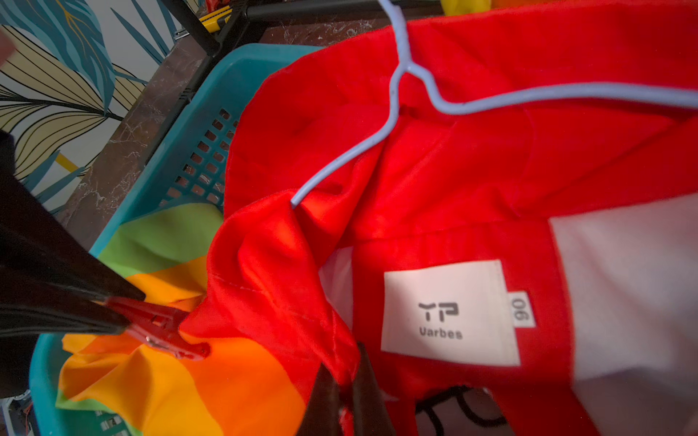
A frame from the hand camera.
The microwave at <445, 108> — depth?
I can't find the microwave in this picture.
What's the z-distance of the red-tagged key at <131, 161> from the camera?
I can't see the red-tagged key here.
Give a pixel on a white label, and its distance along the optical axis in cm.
<449, 313>, 10.0cm
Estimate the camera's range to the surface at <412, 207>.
11.5cm
